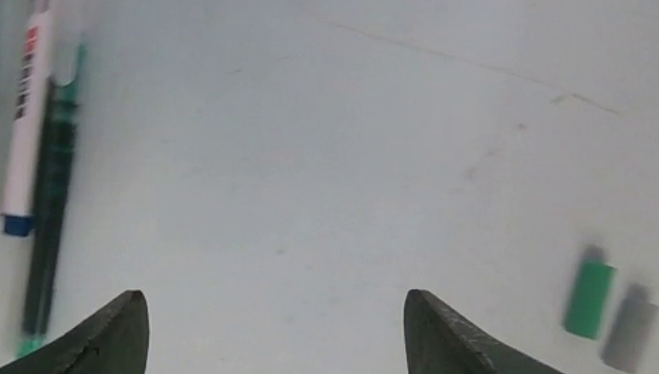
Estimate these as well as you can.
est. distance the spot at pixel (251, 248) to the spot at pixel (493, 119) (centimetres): 11
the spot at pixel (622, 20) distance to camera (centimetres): 26
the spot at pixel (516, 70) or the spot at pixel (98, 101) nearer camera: spot at pixel (98, 101)
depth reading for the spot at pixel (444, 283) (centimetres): 24
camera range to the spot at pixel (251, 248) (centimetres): 22
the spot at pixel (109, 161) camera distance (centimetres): 21
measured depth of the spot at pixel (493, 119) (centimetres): 25
